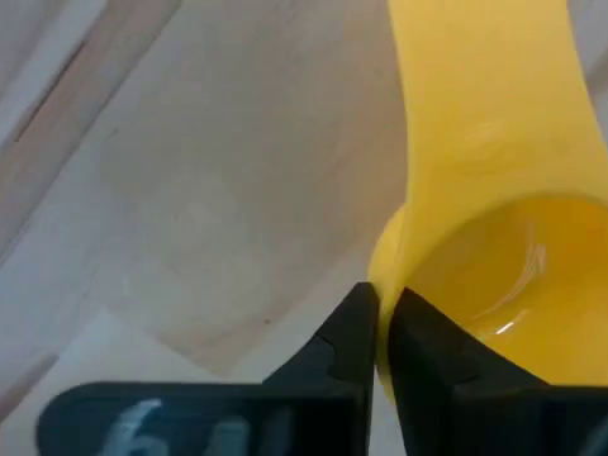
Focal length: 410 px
<question>Estimate the true distance between the spot at pixel (227, 373) and the spot at pixel (236, 188).</question>
<answer>2.6 inches</answer>
<question>Looking at this photo, what's the depth of the spot at pixel (227, 373)?</question>
<answer>5.5 inches</answer>
<question>How far do you reckon the spot at pixel (342, 310) is from the spot at pixel (407, 403)?</question>
<answer>0.9 inches</answer>
<question>I need to know: is the spot at pixel (407, 403) nearer the camera than the spot at pixel (236, 188) is? Yes or no?</question>
<answer>yes</answer>
<question>distance camera the spot at pixel (461, 397)</question>
<answer>2.1 inches</answer>
<question>How long would a straight line from the spot at pixel (281, 112) to the spot at pixel (461, 397) be?</question>
<answer>3.3 inches</answer>
<question>Work out how far the spot at pixel (281, 112) is from the camera's viewpoint.</question>
<answer>4.3 inches</answer>
<question>What's the z-distance of the spot at pixel (342, 310) from the camera?</question>
<answer>3.4 inches</answer>
